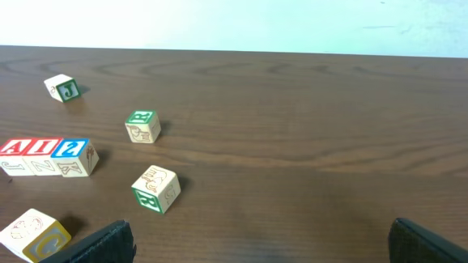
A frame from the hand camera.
Operator: Give the along-axis distance from the fingertip plane to the red-edged block seen at (14, 147).
Robot: 7.0 inches
Operator: Operator question: is the red-edged block seen at (14, 147) to the gripper's left in this view? Write 1 for yes and 0 for no.
Robot: 1
